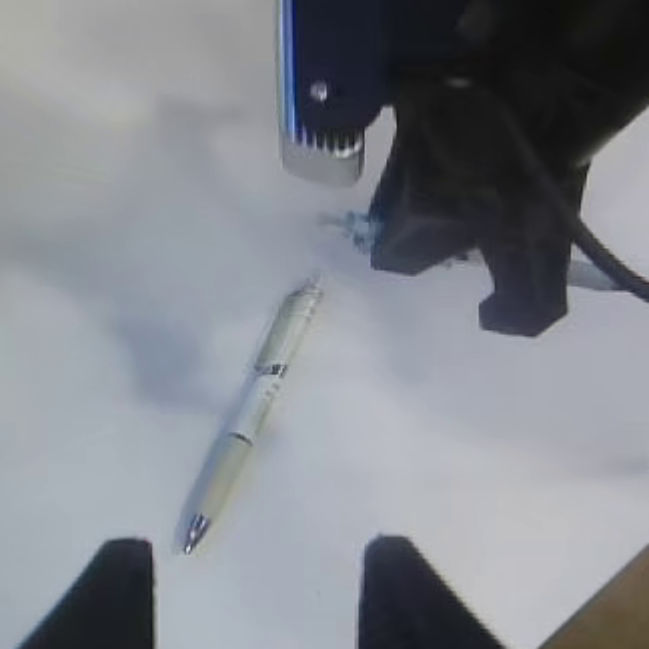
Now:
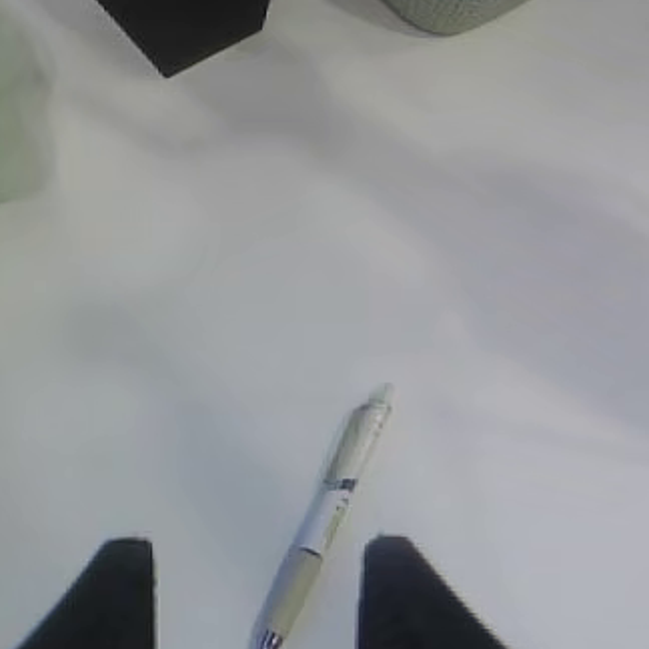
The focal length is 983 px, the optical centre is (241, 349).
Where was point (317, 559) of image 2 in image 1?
[246, 444]
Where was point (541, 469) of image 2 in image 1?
[470, 356]
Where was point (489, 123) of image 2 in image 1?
hidden
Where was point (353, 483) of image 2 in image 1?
[284, 369]
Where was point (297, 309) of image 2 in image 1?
[228, 192]
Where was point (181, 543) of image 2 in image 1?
[107, 429]
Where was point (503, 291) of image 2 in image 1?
hidden
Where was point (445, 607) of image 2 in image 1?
on the gripper
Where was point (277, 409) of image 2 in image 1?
[206, 295]
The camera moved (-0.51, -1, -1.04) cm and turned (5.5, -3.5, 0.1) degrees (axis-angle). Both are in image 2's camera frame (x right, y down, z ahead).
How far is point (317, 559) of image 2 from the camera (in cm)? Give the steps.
In image 1: (246, 444)
Lens distortion: small
Corrected for the turn = (246, 444) rotated by (-5.5, 3.5, -0.1) degrees = (307, 541)
Parallax in y = 541 - 559 = -18 px
Pixels from centre = 541 - 349 = 192 px
Depth = (focal length * move down - pixels from centre * move ahead) / parallax = (983 * (-1) - 192 * (-1.04)) / (-18) = (-983 - (-199.68)) / (-18) = -783.32 / (-18) = 43.5 cm
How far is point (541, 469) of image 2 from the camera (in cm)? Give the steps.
In image 1: (470, 356)
Lens distortion: small
Corrected for the turn = (470, 356) rotated by (-5.5, 3.5, -0.1) degrees = (536, 451)
Parallax in y = 451 - 469 = -18 px
Pixels from centre = 451 - 349 = 102 px
Depth = (focal length * move down - pixels from centre * move ahead) / parallax = (983 * (-1) - 102 * (-1.04)) / (-18) = (-983 - (-106.08)) / (-18) = -876.92 / (-18) = 48.7 cm
